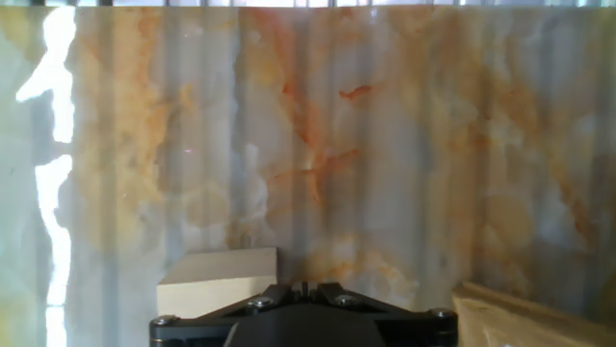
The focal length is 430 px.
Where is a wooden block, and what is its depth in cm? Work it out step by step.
Pixel: (213, 280)
Edge pixels: (157, 289), (276, 278)
Apparent size = sqrt((276 - 157)**2 + (289 - 278)**2) = 120 px
Physical size ~ 5.8 cm
Depth = focal length * physical size / apparent size = 430 * 5.8 / 120 = 20.8 cm
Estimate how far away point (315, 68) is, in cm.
27.4
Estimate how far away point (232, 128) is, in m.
0.27
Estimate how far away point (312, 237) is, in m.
0.28
